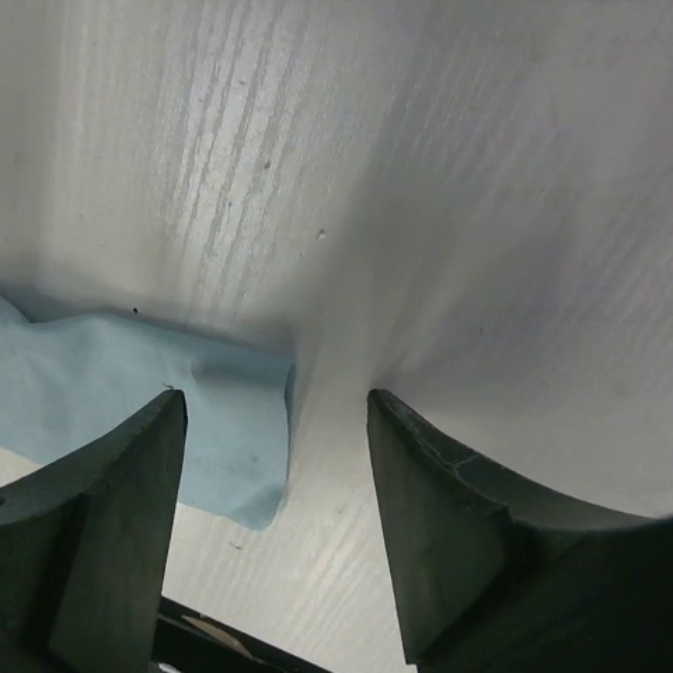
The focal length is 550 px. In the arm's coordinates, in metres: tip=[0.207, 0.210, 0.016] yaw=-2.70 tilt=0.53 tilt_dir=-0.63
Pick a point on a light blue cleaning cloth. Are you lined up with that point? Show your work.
Light blue cleaning cloth: pixel (35, 389)
Spot straight below the gripper: (284, 386)
Gap right in the picture ≈ -0.087 m
Gap up in the picture ≈ -0.015 m
Picture right, in the arm's axes = (cos(yaw), sin(yaw)) = (cos(-2.70), sin(-2.70)) = (-0.904, -0.427)
Picture up, in the arm's axes = (-sin(yaw), cos(yaw)) = (0.427, -0.904)
Move = gap right * picture right + gap up * picture up = -0.087 * (-0.904, -0.427) + (-0.015) * (0.427, -0.904) = (0.072, 0.051) m
Goal = tip + move = (0.207, 0.210) + (0.072, 0.051) = (0.279, 0.261) m
Distance to move = sqrt(0.072^2 + 0.051^2) = 0.088 m
Lined up (within 0.02 m)? 0.088 >= 0.02, so no
